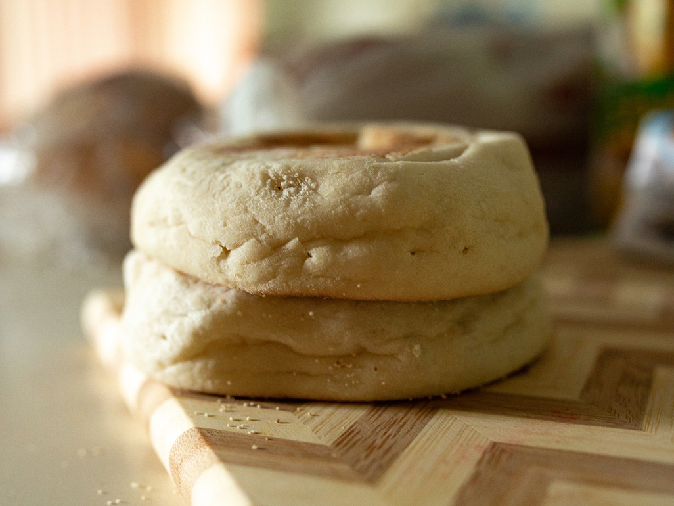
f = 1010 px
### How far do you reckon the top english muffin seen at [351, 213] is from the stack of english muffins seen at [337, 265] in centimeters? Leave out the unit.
1.2

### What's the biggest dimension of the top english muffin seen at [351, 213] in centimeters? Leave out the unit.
9.3

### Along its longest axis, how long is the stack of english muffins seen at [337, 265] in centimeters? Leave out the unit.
9.6

